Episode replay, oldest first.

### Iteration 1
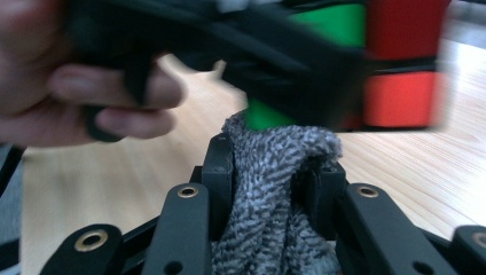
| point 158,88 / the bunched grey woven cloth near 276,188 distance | 6.4 cm |

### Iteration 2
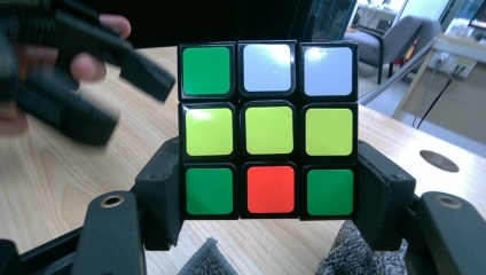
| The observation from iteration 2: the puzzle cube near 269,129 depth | 7.5 cm |
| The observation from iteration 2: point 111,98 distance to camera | 33.9 cm |
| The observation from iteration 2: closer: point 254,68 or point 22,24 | point 254,68 |
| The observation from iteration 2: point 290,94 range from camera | 7.4 cm |
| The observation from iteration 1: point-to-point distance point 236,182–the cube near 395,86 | 5.9 cm |
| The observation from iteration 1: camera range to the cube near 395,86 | 5.3 cm |
